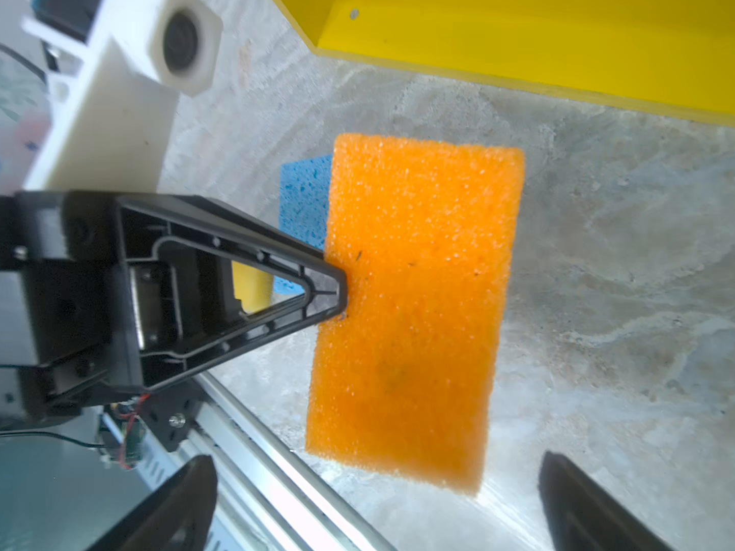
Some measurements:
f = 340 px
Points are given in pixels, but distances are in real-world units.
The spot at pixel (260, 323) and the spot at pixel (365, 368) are 0.042 m apart.
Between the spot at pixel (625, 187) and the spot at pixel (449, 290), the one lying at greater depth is the spot at pixel (625, 187).
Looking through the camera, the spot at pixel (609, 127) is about 0.239 m away.
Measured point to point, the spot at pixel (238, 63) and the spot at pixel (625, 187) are 0.423 m apart.
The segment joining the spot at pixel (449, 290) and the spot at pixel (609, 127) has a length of 0.215 m.
